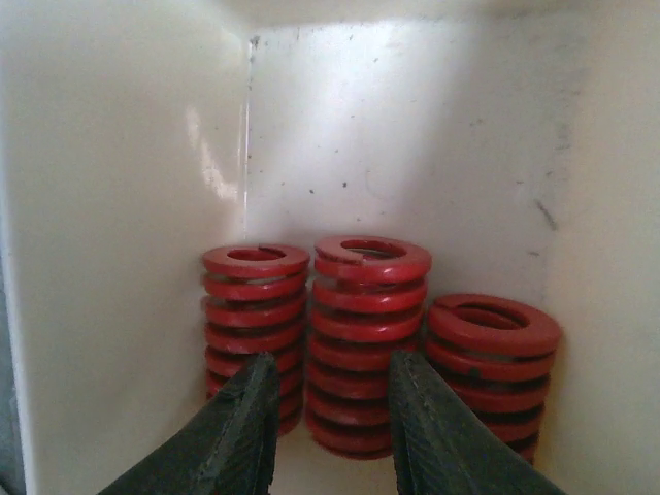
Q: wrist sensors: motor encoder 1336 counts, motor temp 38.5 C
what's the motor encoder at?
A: 1336 counts
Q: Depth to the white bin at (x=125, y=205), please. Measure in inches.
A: 3.9 inches
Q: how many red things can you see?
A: three
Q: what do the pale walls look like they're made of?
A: plastic, by the look of it
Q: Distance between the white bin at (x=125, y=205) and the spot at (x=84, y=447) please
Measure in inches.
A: 2.3 inches
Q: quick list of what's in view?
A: coil springs, a bin, gripper fingers
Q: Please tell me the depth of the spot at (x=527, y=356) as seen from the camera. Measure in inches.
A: 3.9 inches
